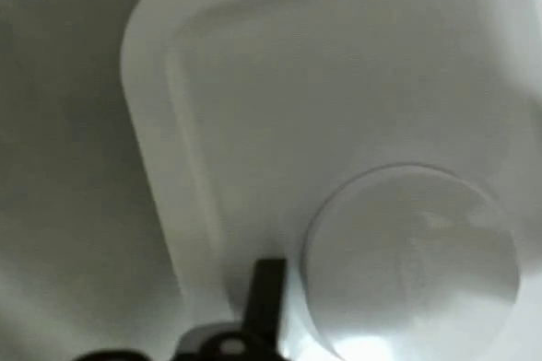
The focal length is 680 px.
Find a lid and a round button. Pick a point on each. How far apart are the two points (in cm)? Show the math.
Lid: pixel (359, 94), depth: about 15.4 cm
Round button: pixel (413, 278), depth: about 16.2 cm
Difference in the image plane: about 4.5 cm
Depth difference = 16.2 - 15.4 = 0.8 cm
Distance = sqrt(difference in the image plane^2 + depth difference^2) = sqrt(4.5^2 + 0.8^2) = 4.6 cm
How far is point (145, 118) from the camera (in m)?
0.151
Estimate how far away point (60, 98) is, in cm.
17.7
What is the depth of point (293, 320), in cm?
16.3
